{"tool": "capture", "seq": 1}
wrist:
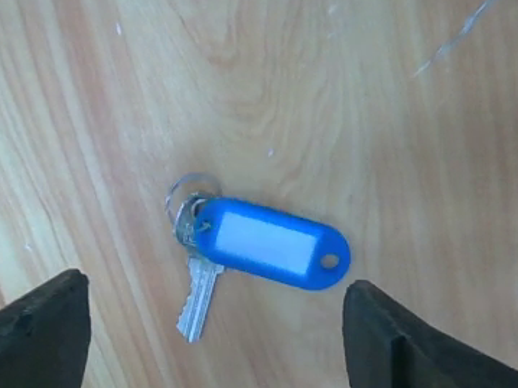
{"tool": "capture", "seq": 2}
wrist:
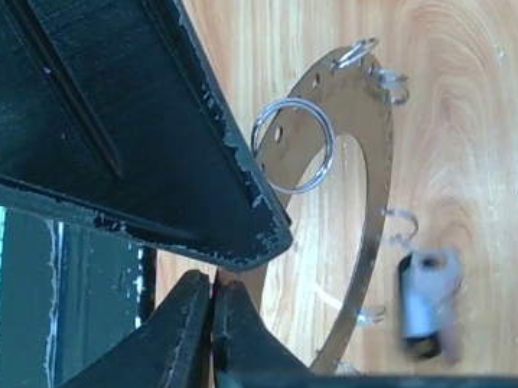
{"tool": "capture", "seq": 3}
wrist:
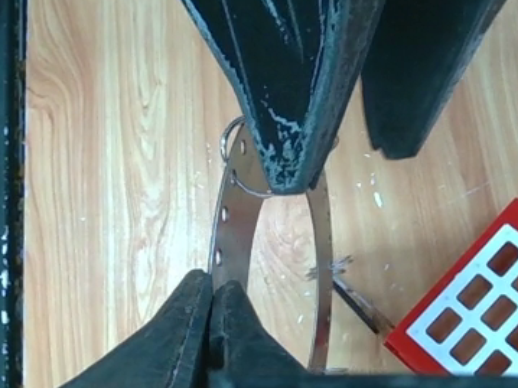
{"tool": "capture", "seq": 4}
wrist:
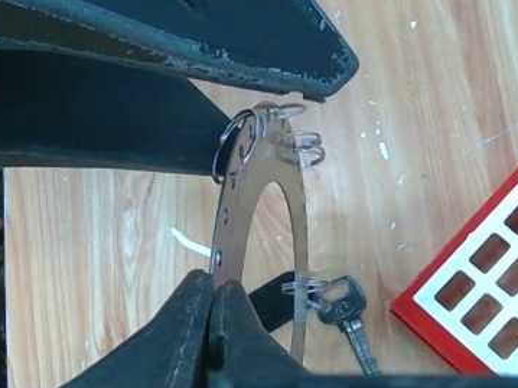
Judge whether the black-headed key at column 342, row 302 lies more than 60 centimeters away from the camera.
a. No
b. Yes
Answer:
a
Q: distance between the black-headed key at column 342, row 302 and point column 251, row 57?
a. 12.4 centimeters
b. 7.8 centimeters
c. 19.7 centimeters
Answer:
c
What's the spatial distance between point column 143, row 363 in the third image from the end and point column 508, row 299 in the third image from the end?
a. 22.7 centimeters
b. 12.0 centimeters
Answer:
a
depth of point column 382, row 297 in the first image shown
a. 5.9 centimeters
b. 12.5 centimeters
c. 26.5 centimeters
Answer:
b
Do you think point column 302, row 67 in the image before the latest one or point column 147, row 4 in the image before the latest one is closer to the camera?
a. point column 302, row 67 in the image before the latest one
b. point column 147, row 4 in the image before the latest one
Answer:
a
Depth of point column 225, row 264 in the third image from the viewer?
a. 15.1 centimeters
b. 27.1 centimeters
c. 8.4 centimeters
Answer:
a
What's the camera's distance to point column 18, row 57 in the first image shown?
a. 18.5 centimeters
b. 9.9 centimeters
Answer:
a
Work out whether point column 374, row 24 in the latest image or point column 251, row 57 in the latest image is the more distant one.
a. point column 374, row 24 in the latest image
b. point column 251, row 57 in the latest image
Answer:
a
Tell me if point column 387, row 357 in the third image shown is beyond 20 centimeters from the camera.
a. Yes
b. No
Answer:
a
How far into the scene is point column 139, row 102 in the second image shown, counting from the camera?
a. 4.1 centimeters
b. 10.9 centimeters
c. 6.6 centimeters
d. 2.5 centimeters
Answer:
b
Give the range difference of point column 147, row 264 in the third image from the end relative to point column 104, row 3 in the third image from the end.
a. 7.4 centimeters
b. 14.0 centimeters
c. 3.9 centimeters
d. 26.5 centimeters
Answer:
d
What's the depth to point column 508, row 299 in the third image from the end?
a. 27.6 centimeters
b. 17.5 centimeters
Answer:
a
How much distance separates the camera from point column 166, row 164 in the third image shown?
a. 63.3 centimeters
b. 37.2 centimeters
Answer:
b
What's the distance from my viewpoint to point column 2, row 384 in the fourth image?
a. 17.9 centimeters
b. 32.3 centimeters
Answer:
b
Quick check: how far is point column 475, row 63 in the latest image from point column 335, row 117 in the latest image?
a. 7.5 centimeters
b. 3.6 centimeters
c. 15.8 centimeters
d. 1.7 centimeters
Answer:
a
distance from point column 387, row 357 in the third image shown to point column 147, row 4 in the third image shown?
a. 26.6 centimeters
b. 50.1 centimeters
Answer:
a
